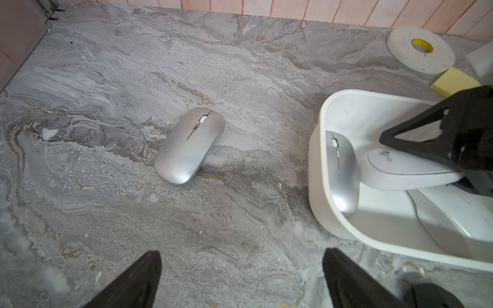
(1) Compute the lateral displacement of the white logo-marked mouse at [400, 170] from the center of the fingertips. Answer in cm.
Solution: 16.3 cm to the right
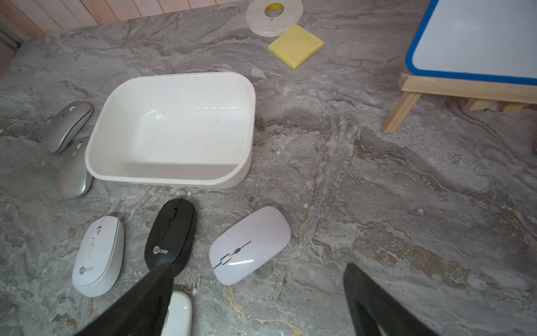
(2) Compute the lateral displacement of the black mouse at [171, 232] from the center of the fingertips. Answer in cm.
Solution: 11.8 cm to the left
